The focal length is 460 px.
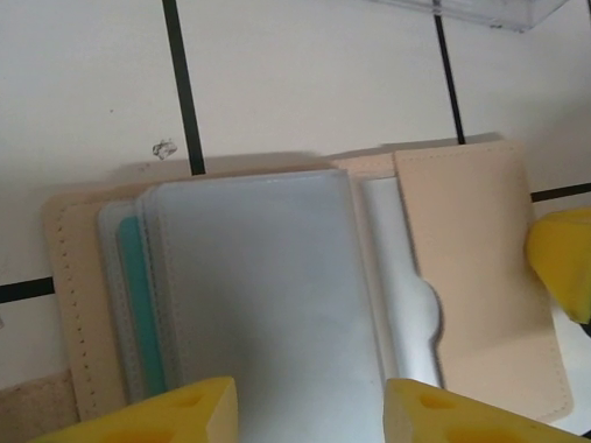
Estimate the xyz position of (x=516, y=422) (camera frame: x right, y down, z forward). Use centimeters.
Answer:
(3.4, 3.1, 7.0)

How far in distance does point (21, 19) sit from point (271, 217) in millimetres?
77

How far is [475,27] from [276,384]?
0.154 meters

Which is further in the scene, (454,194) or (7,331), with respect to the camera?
(454,194)

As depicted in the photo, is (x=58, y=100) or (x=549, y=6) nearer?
(x=58, y=100)

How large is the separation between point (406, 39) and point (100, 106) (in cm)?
10.6

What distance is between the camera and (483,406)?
76mm

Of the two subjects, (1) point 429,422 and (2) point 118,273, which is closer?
(1) point 429,422

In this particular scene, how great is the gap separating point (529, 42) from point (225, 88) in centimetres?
13.9

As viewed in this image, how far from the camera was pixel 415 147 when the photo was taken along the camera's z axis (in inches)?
6.32

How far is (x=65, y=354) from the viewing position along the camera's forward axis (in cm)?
10.8

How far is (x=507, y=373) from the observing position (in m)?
0.163

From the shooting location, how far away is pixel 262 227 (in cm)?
12.3

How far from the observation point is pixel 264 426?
115 millimetres

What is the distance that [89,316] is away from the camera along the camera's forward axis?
0.361 ft

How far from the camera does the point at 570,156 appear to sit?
0.647 feet

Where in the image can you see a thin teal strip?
(138, 299)

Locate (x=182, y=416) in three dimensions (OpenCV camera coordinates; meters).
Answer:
(-0.018, 0.032, 0.074)
